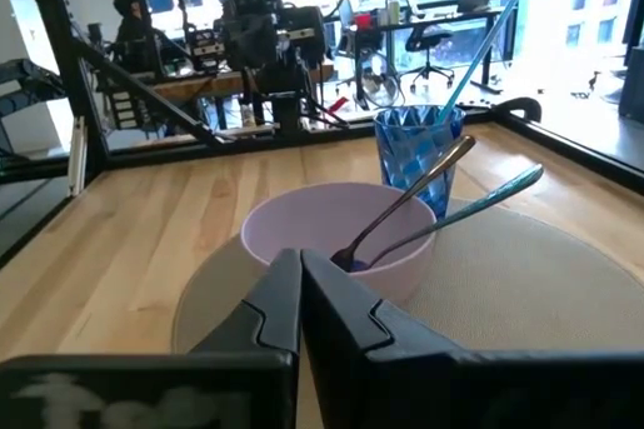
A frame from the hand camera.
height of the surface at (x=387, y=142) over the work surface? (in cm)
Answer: 9.5
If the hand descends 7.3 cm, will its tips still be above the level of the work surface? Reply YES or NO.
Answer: YES
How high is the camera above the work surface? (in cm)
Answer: 22.3
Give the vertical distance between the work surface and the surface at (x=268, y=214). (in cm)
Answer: 6.5
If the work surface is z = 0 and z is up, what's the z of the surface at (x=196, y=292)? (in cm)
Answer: 0.0
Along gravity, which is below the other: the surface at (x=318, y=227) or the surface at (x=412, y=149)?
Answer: surface at (x=318, y=227)
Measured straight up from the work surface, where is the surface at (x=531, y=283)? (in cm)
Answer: 0.0
